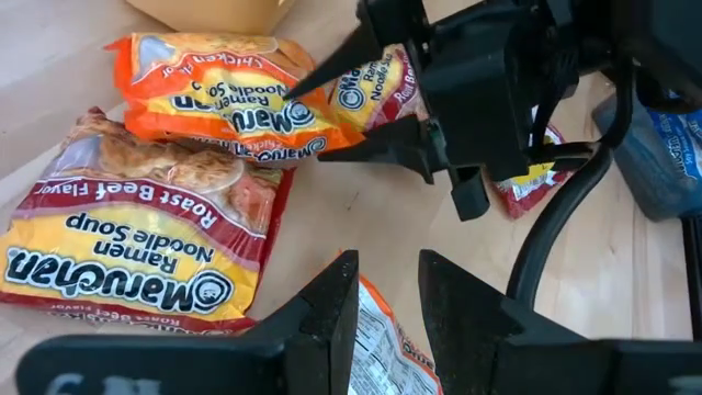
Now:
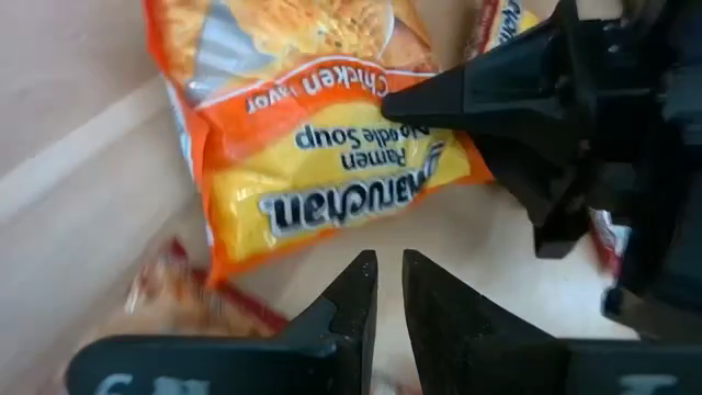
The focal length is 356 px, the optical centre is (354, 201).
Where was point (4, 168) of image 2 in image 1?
[35, 155]
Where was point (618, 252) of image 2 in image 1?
[516, 198]
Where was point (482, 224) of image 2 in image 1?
[373, 181]
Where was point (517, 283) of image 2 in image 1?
[411, 223]
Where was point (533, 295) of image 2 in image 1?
[429, 233]
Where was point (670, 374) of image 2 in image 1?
on the gripper
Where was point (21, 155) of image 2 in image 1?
[43, 149]
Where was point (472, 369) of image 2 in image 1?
on the gripper
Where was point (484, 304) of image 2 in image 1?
on the gripper
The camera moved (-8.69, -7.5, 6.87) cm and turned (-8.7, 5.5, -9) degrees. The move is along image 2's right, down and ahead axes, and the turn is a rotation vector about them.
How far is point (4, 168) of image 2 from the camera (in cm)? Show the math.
Same point in image 1: (35, 155)
Lens distortion: small
With the camera's turn undone = (35, 155) rotated by (8.7, -5.5, 9) degrees = (-32, 30)
Parallax in y = 30 − 168 = -138 px
Pixels from centre = 30 − 201 = -171 px
Depth = (focal length × move down − pixels from centre × move ahead) ÷ parallax = (356 × (-7.5) − (-171) × 6.87) ÷ (-138) = (-2670 − (-1174.77)) ÷ (-138) = -1495.23 ÷ (-138) = 10.8 cm
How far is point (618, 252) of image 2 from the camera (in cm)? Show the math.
Same point in image 1: (516, 198)
Lens distortion: small
With the camera's turn undone = (516, 198) rotated by (8.7, -5.5, 9) degrees = (480, 167)
Parallax in x = 480 − 618 = -138 px
Pixels from centre = 480 − 354 = 126 px
Depth = (focal length × move right − pixels from centre × move ahead) ÷ parallax = (356 × (-8.69) − 126 × 6.87) ÷ (-138) = (-3093.64 − 865.62) ÷ (-138) = -3959.26 ÷ (-138) = 28.7 cm
